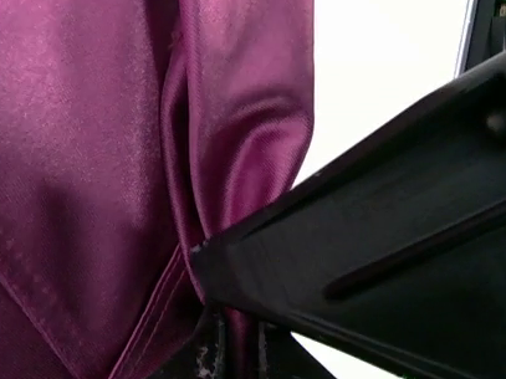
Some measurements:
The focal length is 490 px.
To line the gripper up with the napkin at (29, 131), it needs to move 1.7 in left.
